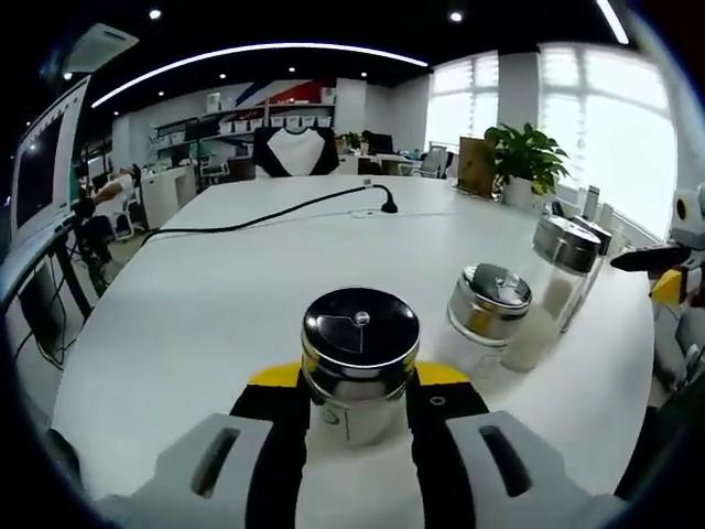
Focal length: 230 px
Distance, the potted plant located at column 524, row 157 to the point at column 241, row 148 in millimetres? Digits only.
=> 4887
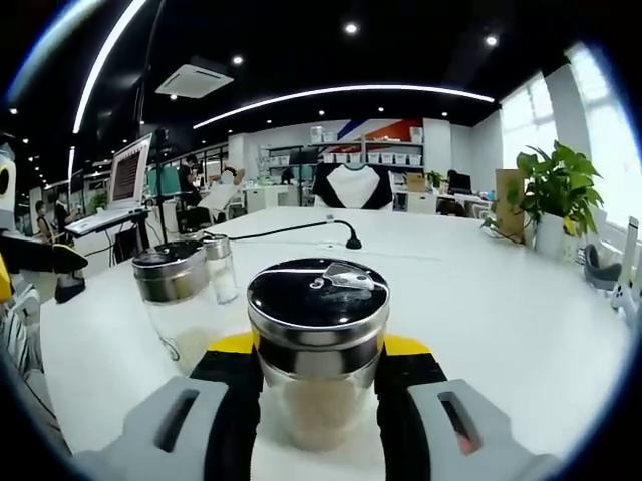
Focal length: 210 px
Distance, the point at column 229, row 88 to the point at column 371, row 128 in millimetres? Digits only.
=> 3418
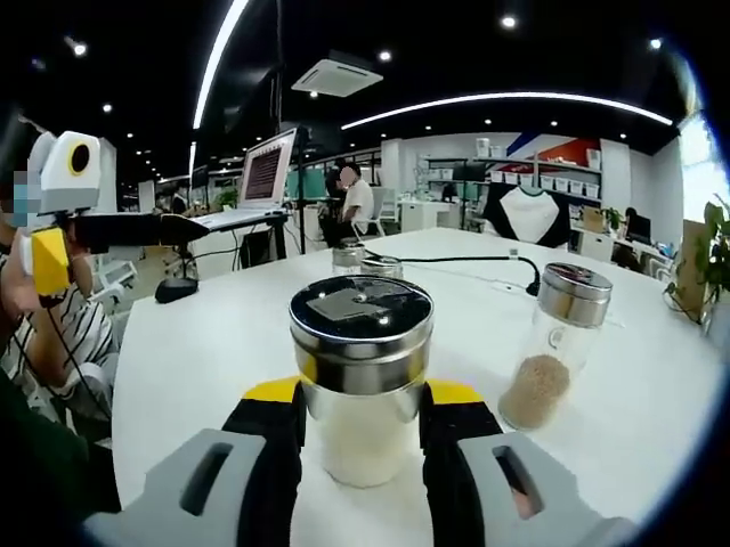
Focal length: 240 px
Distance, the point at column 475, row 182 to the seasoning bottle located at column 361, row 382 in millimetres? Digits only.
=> 3970
